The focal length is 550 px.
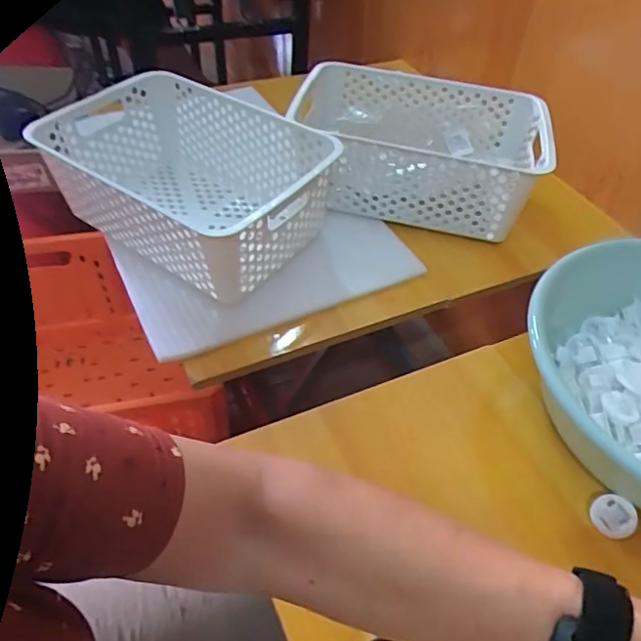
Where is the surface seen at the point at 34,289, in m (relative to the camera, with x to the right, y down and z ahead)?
(-0.521, -0.056, 0.996)

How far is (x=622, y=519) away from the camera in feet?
1.442

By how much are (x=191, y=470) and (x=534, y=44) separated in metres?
0.972

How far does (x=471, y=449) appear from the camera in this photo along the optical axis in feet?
1.705

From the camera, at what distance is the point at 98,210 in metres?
0.586

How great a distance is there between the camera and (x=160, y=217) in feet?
1.663

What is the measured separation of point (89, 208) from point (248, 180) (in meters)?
0.191

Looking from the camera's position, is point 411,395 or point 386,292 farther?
point 386,292

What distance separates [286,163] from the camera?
630 millimetres

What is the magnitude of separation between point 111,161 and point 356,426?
0.443 meters

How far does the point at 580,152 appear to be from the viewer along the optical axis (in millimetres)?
1075

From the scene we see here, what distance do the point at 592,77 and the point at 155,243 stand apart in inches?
32.38

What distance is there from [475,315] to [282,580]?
924 mm

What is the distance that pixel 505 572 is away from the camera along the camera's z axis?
25.8 cm

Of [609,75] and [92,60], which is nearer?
[609,75]

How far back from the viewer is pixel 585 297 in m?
0.572

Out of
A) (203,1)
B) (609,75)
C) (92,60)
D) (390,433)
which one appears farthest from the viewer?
(92,60)

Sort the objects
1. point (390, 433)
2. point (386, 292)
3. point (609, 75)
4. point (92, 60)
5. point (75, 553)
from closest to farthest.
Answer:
point (75, 553) → point (390, 433) → point (386, 292) → point (609, 75) → point (92, 60)

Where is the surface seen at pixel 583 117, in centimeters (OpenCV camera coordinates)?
(49.4, -38.0, 102.6)

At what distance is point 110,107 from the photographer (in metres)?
0.651

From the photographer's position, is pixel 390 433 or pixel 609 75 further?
pixel 609 75

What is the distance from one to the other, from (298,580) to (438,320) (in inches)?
36.54

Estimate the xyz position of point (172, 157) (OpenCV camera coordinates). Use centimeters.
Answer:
(-19.4, -21.3, 71.7)
